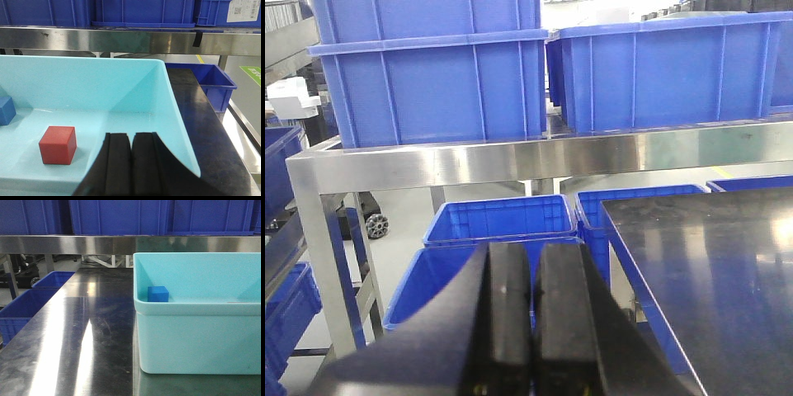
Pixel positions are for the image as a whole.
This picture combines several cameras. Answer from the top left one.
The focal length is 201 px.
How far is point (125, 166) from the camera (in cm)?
8.1
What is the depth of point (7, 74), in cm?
34.9
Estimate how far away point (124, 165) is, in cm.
8.2
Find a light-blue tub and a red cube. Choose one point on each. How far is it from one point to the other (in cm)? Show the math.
Light-blue tub: pixel (134, 94), depth ~ 35.7 cm
Red cube: pixel (57, 144), depth ~ 23.9 cm
Offset in the image plane ~ 11.0 cm
Depth offset = 35.7 - 23.9 = 11.8 cm
Straight-line distance = sqrt(offset in the image plane**2 + depth offset**2) = sqrt(11.0**2 + 11.8**2) = 16.1 cm
